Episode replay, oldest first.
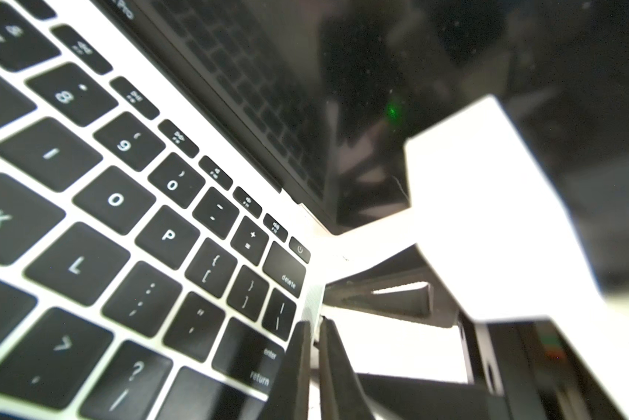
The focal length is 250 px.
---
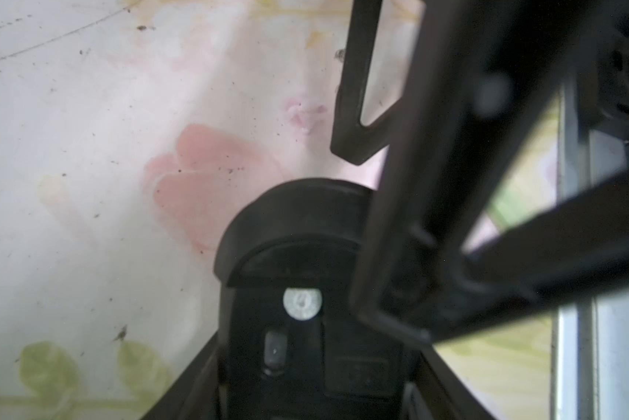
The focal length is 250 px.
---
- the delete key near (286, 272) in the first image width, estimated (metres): 0.015
